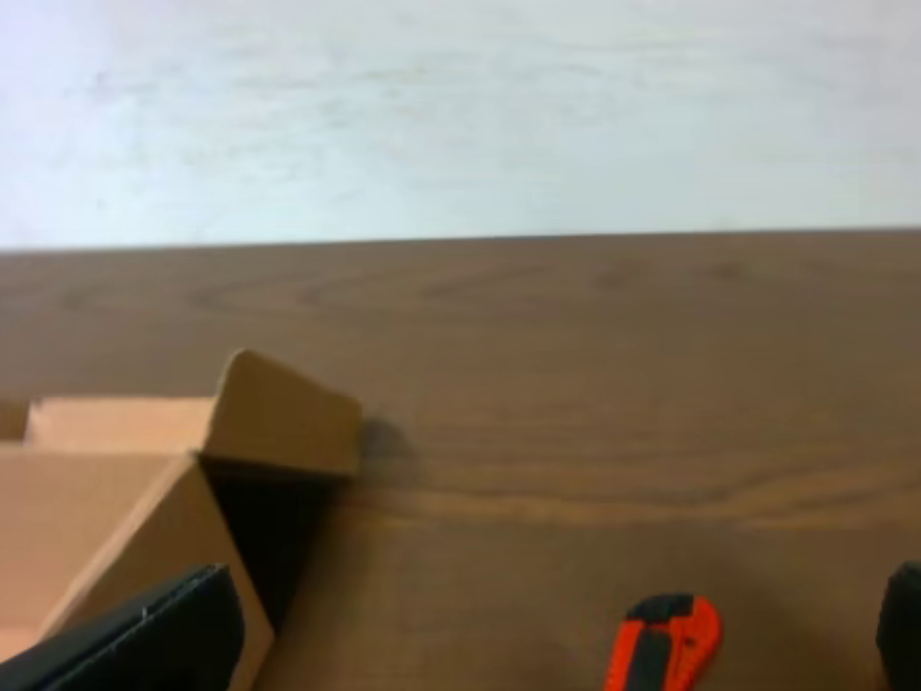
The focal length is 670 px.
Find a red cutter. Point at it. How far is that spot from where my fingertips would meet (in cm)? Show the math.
Where the fingertips would meet: pixel (553, 616), depth: about 9.5 cm
Red cutter: pixel (669, 638), depth: about 25.2 cm
Ahead = object depth - fingertip depth = 25.2 - 9.5 = 15.7 cm
Right of the fingertips: about 4.3 cm
Down from the fingertips: about 6.6 cm
Distance = sqrt(ahead^2 + right^2 + down^2) = sqrt(15.7^2 + 4.3^2 + 6.6^2) = 17.6 cm
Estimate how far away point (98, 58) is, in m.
0.526
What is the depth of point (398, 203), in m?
0.575
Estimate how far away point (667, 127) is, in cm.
53.5
